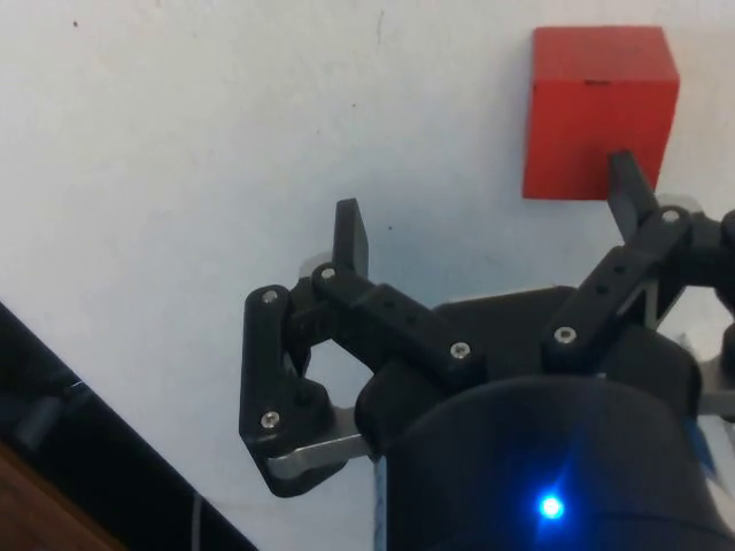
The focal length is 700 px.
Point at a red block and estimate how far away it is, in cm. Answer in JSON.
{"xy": [596, 110], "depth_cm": 24.5}
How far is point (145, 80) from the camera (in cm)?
32.4
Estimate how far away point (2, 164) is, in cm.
37.1
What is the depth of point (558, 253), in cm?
34.7
